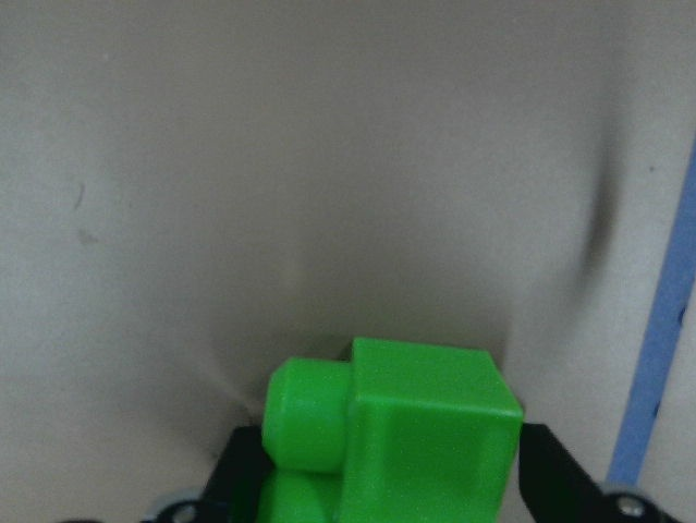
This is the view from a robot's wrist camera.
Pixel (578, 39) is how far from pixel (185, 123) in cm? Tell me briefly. Somewhere around 9.8 centimeters.
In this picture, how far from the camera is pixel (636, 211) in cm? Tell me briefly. Depth: 13.5 centimeters.
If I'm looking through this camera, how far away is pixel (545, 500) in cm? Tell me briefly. 13.0 centimeters, roughly.
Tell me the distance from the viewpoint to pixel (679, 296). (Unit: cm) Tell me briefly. 14.2 centimeters from the camera.
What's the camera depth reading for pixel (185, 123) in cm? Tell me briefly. Somewhere near 12.6 centimeters.
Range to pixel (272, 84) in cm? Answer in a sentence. It's roughly 12.4 centimeters from the lens.
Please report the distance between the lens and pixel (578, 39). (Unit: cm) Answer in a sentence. Its depth is about 12.2 centimeters.
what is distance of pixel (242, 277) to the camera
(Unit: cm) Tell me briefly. 13.9 centimeters or so.
